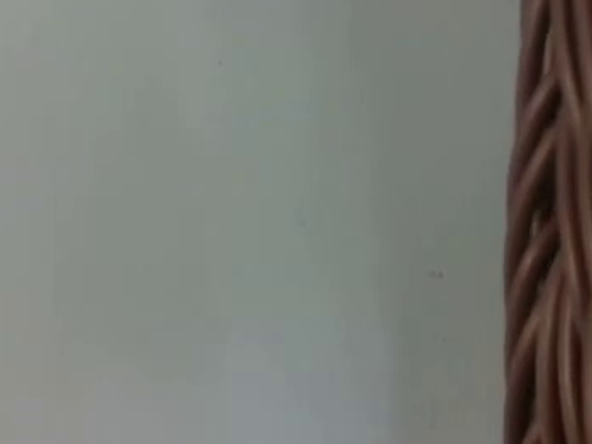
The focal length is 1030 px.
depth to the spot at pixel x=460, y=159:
29.8 cm.
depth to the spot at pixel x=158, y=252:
25.2 cm.
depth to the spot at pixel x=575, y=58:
12.8 cm.
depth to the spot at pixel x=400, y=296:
28.5 cm.
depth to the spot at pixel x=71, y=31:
24.7 cm.
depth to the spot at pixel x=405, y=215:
28.7 cm.
